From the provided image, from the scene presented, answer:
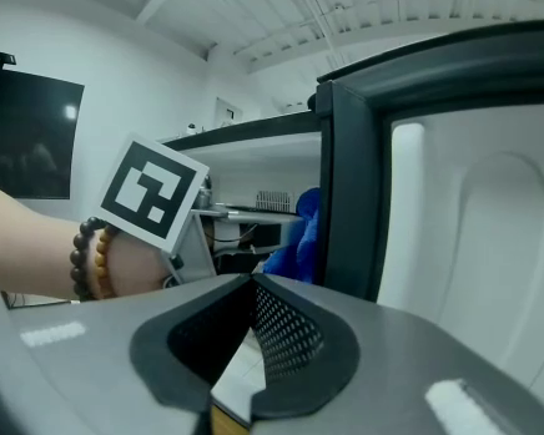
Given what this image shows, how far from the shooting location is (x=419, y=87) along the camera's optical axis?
0.183 ft

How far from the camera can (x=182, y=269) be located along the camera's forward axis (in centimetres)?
12.1

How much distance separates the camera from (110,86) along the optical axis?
102.4 cm

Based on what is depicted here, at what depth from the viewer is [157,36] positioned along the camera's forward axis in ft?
3.931

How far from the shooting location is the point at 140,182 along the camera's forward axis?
104 millimetres

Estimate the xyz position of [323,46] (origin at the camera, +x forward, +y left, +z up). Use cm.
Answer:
(159.0, -64.9, 189.8)

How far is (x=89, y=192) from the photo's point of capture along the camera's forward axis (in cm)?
109.7

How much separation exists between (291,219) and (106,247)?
0.515ft

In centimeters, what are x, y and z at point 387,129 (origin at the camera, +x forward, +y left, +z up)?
(7.4, -5.4, 3.8)

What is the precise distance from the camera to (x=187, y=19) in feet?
3.949

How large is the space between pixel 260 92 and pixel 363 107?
307.2 cm

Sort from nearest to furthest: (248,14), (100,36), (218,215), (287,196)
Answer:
(218,215) → (287,196) → (100,36) → (248,14)

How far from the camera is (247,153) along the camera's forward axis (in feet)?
0.725

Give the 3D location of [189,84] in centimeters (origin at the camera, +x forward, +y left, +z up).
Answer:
(166.6, 93.0, 148.9)

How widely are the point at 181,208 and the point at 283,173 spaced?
309 mm

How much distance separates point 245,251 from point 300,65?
9.874 ft

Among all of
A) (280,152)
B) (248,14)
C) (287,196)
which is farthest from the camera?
(248,14)

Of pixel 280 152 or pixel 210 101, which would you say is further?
pixel 210 101

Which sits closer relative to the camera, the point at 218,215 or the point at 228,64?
the point at 218,215

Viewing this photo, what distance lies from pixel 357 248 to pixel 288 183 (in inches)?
12.67

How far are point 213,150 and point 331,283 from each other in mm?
197

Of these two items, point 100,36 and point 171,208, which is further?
point 100,36

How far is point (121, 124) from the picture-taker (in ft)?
3.946
